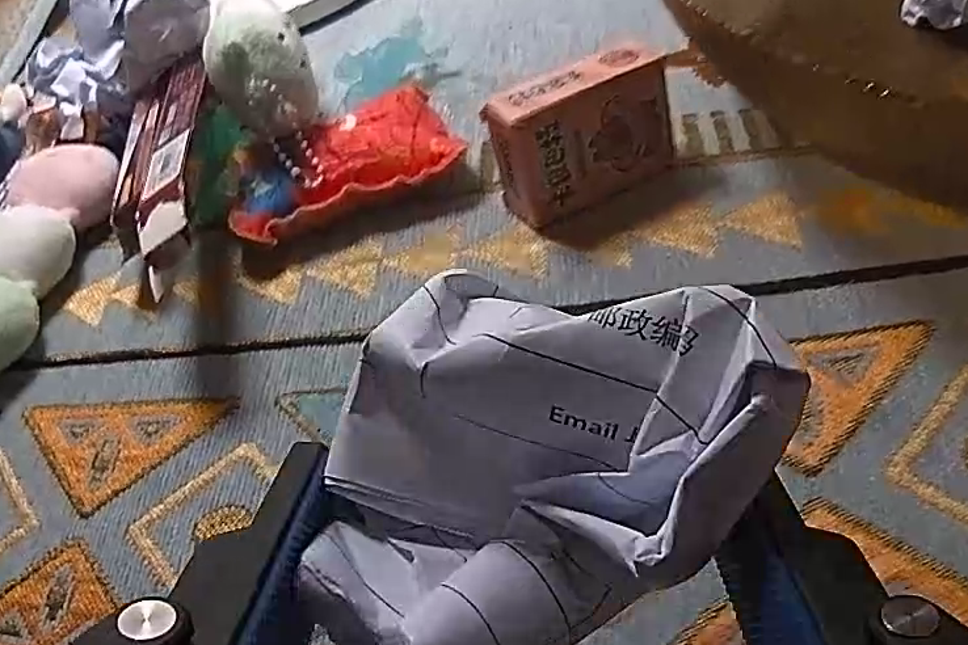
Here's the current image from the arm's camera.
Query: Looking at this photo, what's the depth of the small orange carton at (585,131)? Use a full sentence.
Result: The small orange carton at (585,131) is at a depth of 24.5 centimetres.
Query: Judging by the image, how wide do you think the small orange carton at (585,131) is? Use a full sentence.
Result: To fit around the small orange carton at (585,131), the fingers should spread 5.8 centimetres.
